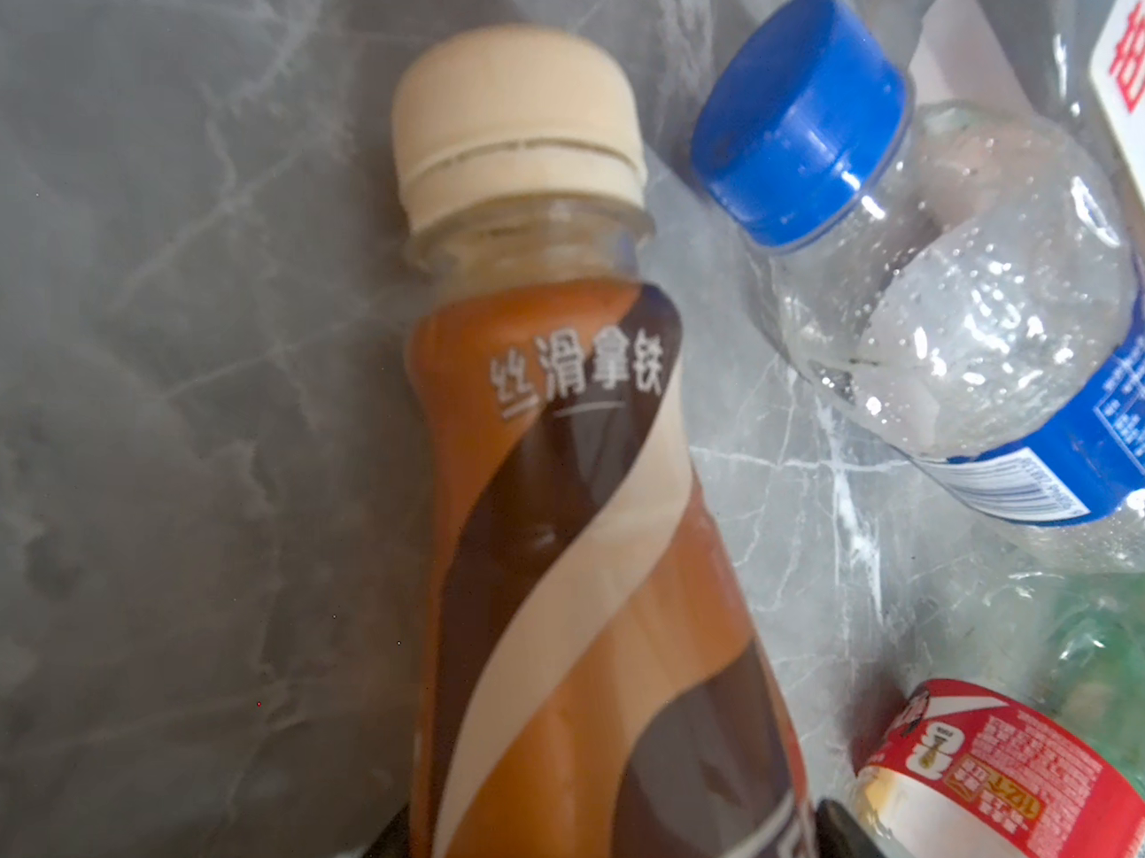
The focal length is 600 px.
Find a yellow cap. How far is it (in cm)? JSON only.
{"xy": [513, 105], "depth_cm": 7.0}
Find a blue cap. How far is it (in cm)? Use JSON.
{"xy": [808, 105], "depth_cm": 8.4}
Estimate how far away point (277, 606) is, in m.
0.088
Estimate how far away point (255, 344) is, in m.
0.082
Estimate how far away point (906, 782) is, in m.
0.155
